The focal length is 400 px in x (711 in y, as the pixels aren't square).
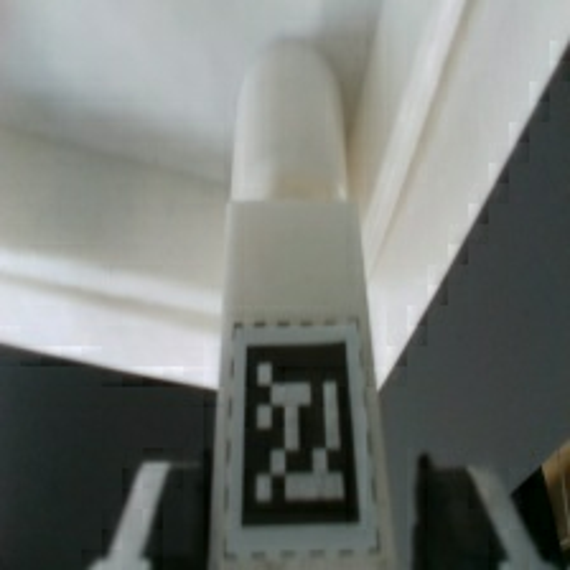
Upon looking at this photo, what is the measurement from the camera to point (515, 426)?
231mm

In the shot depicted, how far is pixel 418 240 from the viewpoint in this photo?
112 millimetres

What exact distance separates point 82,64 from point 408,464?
0.216 m

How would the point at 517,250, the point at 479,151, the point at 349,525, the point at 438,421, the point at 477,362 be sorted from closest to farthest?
the point at 349,525
the point at 479,151
the point at 517,250
the point at 477,362
the point at 438,421

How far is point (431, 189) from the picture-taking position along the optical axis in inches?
4.05

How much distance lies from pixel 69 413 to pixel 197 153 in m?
0.136

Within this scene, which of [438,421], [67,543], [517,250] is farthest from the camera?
[67,543]

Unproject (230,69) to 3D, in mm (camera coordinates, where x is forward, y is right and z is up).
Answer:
(118, -17, 35)

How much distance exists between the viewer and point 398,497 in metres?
0.277

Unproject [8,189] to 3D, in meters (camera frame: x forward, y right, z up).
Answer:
(0.118, -0.082, 0.015)

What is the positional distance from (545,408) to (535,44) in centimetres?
17.8

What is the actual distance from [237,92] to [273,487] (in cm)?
7.8

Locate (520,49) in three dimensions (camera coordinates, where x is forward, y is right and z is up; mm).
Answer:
(84, 48, 27)

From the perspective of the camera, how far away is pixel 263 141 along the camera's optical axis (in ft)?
0.337

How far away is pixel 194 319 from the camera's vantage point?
12.8cm

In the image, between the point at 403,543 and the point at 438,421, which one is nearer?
the point at 438,421

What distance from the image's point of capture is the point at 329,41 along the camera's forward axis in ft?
0.376

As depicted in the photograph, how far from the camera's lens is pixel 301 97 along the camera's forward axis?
10.6 centimetres

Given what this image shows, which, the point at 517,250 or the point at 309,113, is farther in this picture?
the point at 517,250

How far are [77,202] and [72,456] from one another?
0.497 feet

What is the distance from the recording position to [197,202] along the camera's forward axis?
130 mm

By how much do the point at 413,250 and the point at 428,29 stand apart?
0.126 feet

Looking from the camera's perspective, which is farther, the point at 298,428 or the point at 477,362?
the point at 477,362
